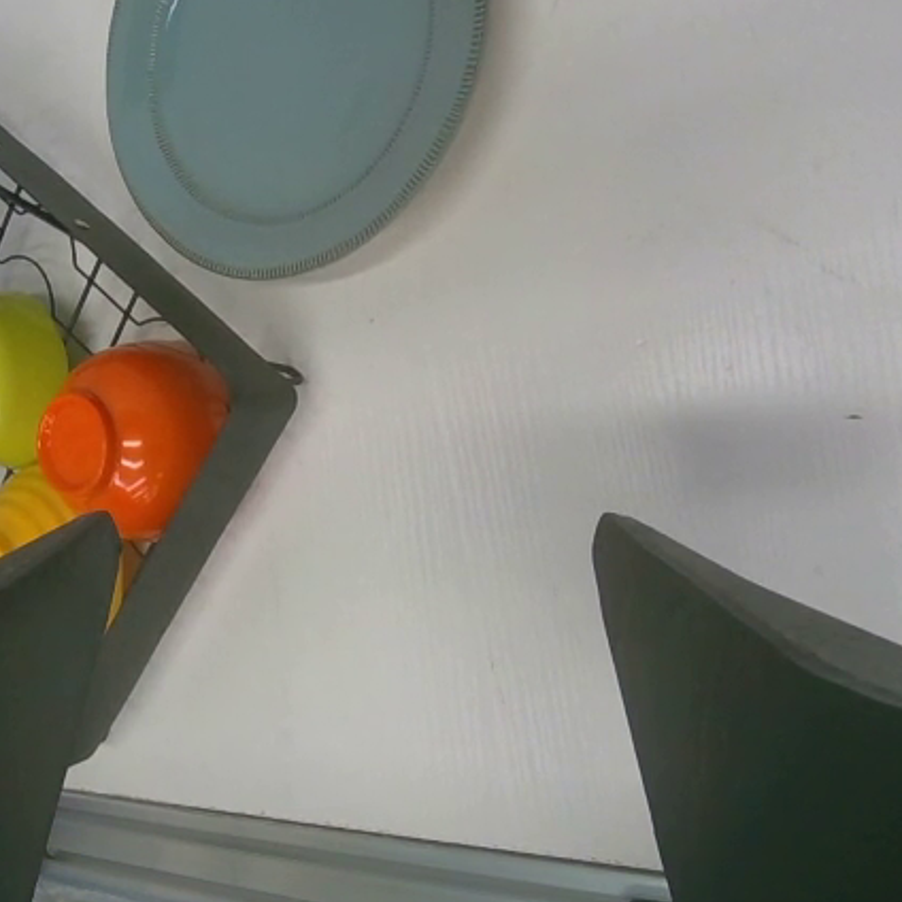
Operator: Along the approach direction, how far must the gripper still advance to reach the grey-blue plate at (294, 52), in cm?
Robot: 31.6 cm forward.
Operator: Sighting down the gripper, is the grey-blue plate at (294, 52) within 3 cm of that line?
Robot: no
